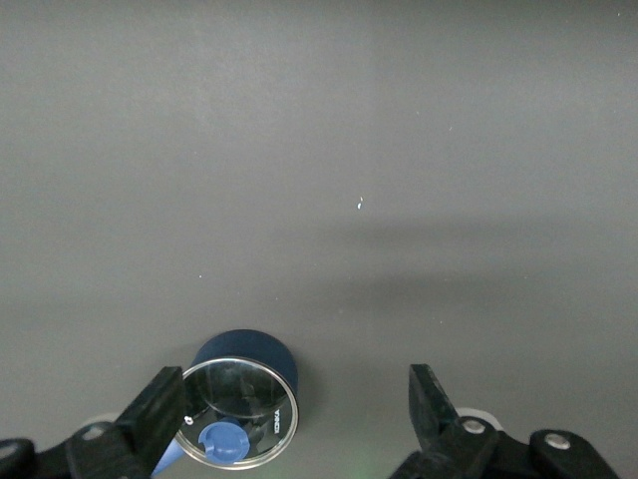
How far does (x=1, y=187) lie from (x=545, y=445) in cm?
63.2

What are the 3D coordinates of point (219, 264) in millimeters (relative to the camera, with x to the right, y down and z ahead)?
(-141, 29, 530)

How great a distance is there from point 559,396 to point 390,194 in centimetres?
42.2

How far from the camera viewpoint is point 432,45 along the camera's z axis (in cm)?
46.0

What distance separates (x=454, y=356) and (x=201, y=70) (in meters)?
0.521

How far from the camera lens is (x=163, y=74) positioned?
464 mm

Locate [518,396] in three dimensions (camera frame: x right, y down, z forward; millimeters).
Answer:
(305, 237, 595)

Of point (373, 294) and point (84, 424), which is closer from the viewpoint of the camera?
point (373, 294)

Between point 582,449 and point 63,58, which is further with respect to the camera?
point 63,58

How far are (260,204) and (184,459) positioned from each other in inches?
17.24

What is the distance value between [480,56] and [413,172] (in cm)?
15.7

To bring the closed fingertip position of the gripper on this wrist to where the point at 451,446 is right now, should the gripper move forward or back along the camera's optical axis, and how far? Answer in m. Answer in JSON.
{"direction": "back", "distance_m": 0.068}

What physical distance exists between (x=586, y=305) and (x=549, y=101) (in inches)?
11.65

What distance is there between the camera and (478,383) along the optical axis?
1.927 feet

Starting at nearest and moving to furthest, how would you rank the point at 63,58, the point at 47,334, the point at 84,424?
the point at 63,58 → the point at 47,334 → the point at 84,424

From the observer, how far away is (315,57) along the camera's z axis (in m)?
0.462

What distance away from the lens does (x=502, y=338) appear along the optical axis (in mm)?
568

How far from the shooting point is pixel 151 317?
55.0 cm

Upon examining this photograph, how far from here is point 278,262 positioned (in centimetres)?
53.1

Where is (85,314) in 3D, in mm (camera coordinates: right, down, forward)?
(-338, 101, 547)

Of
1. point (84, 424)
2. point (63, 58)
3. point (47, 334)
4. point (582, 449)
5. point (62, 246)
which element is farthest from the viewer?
point (84, 424)

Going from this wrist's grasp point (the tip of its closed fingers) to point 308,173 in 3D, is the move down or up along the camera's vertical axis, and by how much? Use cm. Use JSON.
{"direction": "up", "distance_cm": 15.3}

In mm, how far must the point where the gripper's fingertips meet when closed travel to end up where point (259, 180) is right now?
373

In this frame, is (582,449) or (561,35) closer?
(582,449)

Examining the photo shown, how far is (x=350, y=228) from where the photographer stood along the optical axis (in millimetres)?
520

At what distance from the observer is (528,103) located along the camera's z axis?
47.9cm

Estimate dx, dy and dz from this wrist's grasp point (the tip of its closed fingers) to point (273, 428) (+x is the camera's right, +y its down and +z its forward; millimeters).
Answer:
(-52, 175, 329)
